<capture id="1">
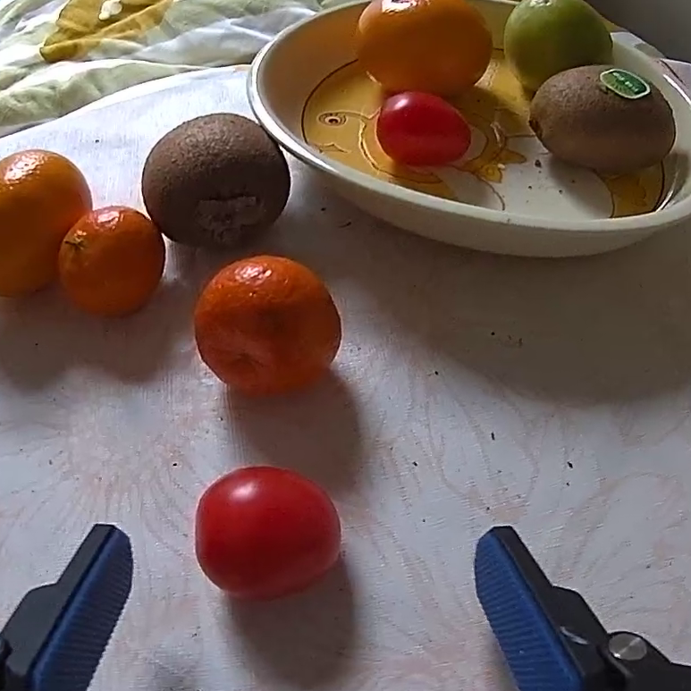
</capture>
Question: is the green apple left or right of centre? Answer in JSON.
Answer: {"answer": "right"}

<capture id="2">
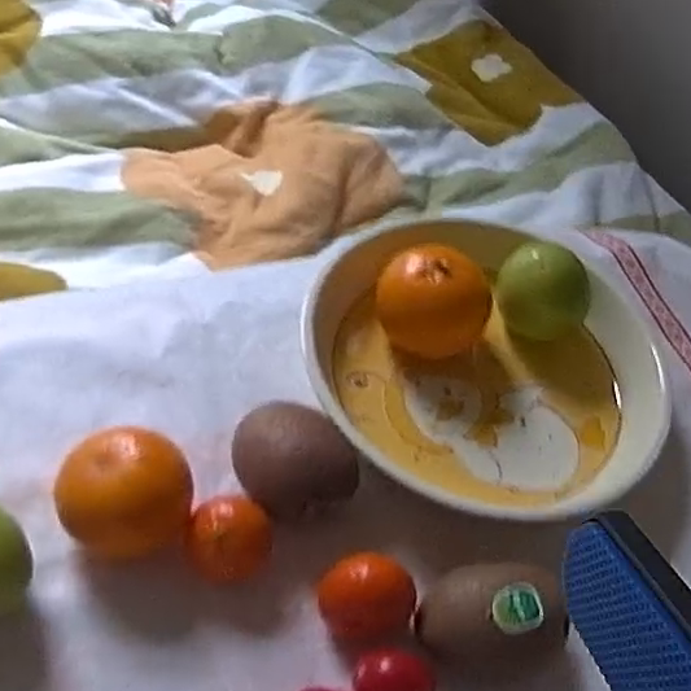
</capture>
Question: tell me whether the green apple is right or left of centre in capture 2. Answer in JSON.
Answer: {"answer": "right"}

